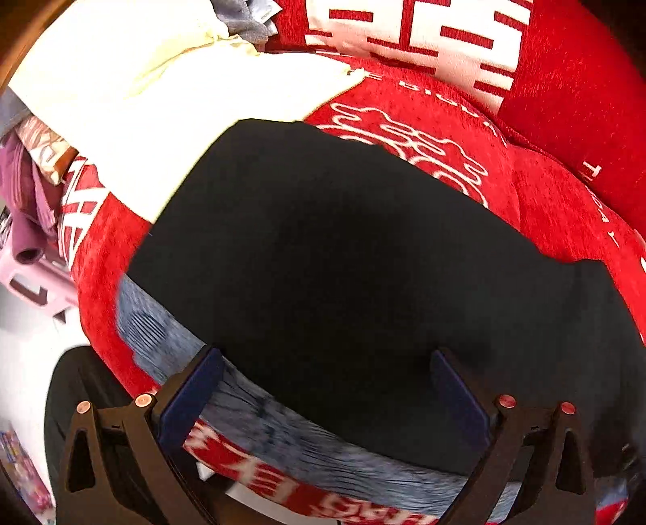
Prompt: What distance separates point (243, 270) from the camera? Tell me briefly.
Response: Around 4.3 inches.

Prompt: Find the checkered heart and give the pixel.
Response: I don't see a checkered heart.

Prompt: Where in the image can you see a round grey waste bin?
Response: This photo doesn't show any round grey waste bin.

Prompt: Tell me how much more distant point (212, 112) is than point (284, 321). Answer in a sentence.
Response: Point (212, 112) is 3.4 inches farther back.

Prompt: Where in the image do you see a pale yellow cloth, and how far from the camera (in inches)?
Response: (162, 101), 7.9 inches

